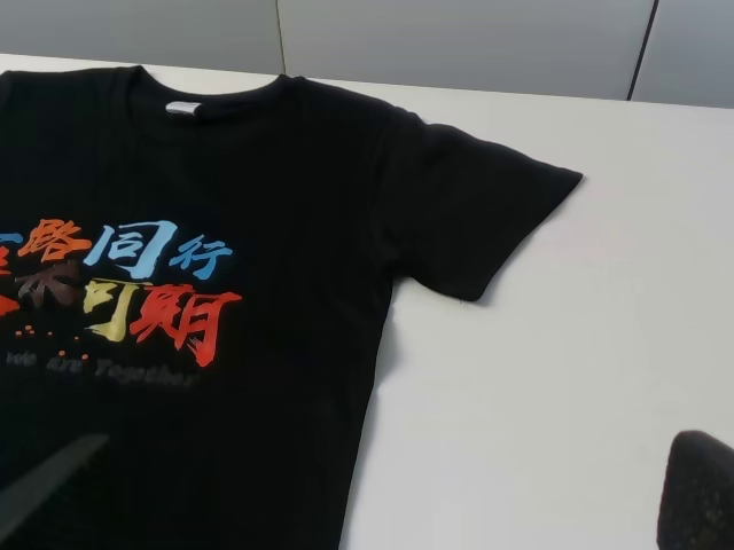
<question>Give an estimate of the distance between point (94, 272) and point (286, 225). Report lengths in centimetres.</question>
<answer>~14.2 cm</answer>
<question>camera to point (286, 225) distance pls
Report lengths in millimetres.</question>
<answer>533 mm from the camera.</answer>
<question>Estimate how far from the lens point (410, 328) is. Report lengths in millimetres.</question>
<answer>464 mm or so.</answer>
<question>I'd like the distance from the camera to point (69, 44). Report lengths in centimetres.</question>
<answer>About 82.1 cm from the camera.</answer>
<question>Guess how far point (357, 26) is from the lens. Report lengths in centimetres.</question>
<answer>Approximately 73.3 cm.</answer>
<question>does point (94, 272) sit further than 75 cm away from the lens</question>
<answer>no</answer>
